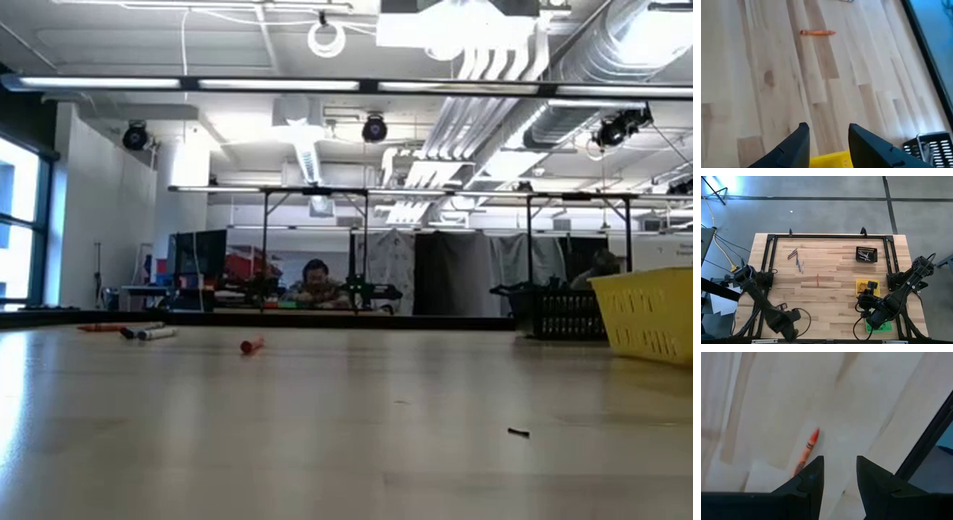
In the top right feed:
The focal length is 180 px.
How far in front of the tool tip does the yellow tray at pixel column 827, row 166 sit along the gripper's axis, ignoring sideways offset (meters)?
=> 0.163 m or so.
